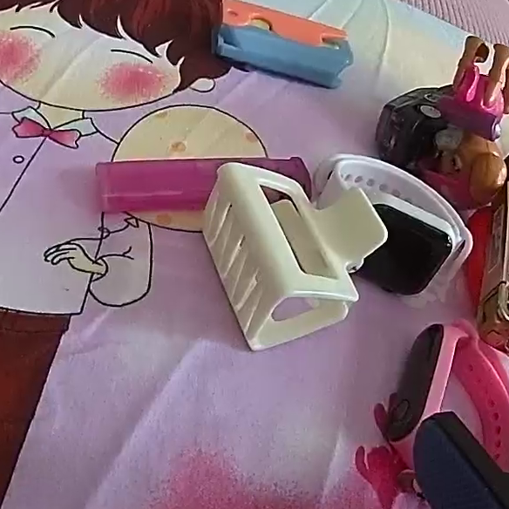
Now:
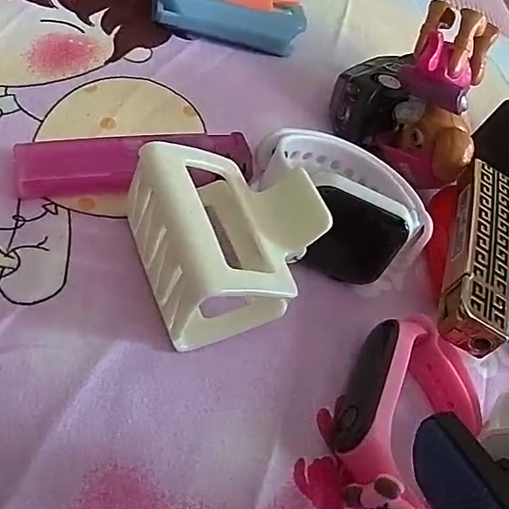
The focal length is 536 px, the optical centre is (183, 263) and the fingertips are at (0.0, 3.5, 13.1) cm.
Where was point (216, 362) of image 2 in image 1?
[287, 360]
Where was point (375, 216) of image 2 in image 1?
[421, 232]
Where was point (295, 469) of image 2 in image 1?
[357, 456]
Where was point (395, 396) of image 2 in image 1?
[441, 393]
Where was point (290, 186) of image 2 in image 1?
[348, 203]
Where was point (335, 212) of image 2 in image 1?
[389, 226]
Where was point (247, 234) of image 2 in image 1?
[312, 245]
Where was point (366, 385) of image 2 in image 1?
[416, 382]
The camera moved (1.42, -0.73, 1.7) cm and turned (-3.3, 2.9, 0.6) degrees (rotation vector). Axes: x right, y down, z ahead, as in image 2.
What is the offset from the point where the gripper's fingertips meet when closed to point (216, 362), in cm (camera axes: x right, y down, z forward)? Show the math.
Match in image 1: (287, 360)
Lens distortion: small
With the camera's turn undone = (287, 360) rotated by (3.3, -2.9, -0.6) degrees = (259, 327)
Disparity in x = 259 − 216 = 43 px
Pixels from centre = 259 − 183 = 76 px
Depth = (focal length × move right − pixels from centre × move ahead) / disparity = (536 × 1.42 − 76 × 1.7) / 43 = (761.12 − 129.2) / 43 = 631.92 / 43 = 14.7 cm
Right of the camera = (x − centre x) × depth / focal length = (216 − 183) × 14.7 / 536 = 0.9 cm
Down from the camera = (y − centre y) × depth / focal length = (362 − 263) × 14.7 / 536 = 2.7 cm
Offset = (right, down, depth) − fingertips = (0.9, 2.7, 14.7) − (0.0, 3.5, 13.1) = (0.9, -0.8, 1.6) cm
Would the fingertips close on that exact spot? no
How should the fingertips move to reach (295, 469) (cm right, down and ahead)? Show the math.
Match in image 1: (357, 456)
Lens distortion: large, but it has little effect on this depth
With the camera's turn undone = (357, 456) rotated by (3.3, -2.9, -0.6) degrees = (326, 418)
Disparity in y = 418 − 469 = -51 px
Pixels from centre = 418 − 263 = 155 px
Depth = (focal length × move down − pixels from centre × move ahead) / disparity = (536 × (-0.73) − 155 × 1.7) / (-51) = (-391.28 − 263.5) / (-51) = -654.78 / (-51) = 12.8 cm
Right of the camera ≈ 2.9 cm
Down from the camera ≈ 5.3 cm
Offset = (right, down, depth) − fingertips = (2.9, 5.3, 12.8) − (0.0, 3.5, 13.1) = (2.9, 1.8, -0.3) cm
Would the fingertips close on that exact spot? maybe
